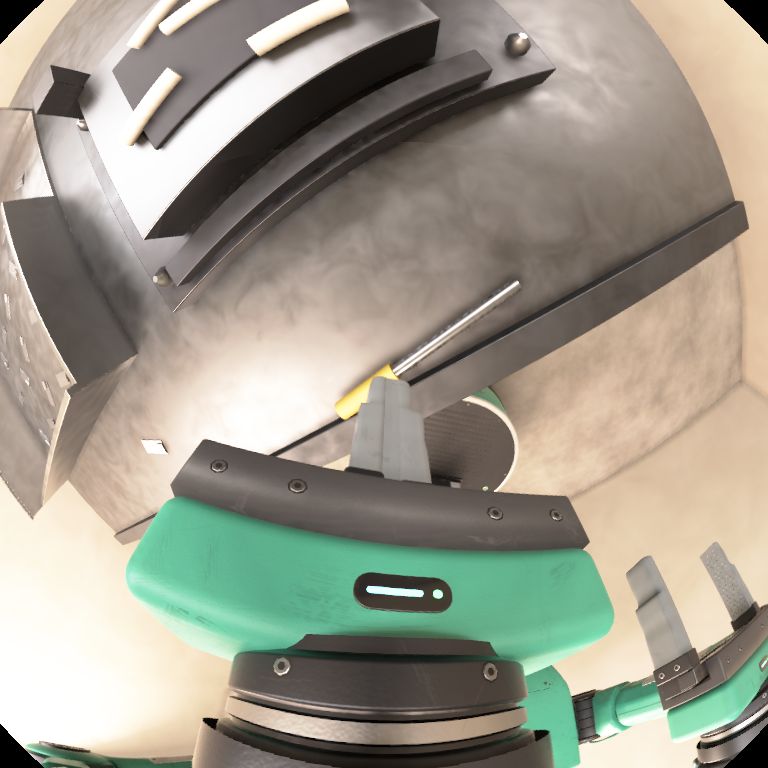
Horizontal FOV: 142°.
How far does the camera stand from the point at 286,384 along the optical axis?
16.02 inches

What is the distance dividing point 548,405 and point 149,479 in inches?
58.05

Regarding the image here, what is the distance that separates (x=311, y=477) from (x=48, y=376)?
89.4cm

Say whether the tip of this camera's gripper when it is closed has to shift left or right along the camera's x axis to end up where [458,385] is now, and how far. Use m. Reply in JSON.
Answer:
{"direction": "right", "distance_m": 0.088}

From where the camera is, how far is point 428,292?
34.1cm

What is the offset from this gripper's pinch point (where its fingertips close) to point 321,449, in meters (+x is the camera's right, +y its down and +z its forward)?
(-0.091, 0.088, 0.262)

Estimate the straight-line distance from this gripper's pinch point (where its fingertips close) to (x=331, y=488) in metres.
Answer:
0.097

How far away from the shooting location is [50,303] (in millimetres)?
255

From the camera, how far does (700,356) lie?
1.057m

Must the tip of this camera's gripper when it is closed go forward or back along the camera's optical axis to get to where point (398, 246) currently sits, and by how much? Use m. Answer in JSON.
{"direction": "forward", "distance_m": 0.155}

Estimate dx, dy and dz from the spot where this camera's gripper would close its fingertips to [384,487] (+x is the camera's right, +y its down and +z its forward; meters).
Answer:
(-0.002, 0.020, -0.090)

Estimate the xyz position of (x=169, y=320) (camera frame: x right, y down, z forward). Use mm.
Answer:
(-318, -94, 375)

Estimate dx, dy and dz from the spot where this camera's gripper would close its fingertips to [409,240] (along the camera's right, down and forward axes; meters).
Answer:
(0.026, -0.164, 0.151)

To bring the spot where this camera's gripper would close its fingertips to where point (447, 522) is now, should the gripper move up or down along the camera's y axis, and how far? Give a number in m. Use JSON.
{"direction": "down", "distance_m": 0.027}

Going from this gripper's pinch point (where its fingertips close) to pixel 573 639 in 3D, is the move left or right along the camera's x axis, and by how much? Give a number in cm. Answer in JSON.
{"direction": "right", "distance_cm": 3.8}

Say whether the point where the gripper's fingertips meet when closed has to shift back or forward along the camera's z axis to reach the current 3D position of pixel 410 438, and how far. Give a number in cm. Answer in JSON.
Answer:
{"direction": "back", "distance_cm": 4.9}

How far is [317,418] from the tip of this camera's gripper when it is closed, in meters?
0.283

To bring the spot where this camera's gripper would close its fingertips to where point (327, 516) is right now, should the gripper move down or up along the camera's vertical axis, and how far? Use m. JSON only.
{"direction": "down", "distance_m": 0.024}

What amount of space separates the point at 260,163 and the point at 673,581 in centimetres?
186.9

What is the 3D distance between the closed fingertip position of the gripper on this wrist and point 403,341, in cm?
21.3
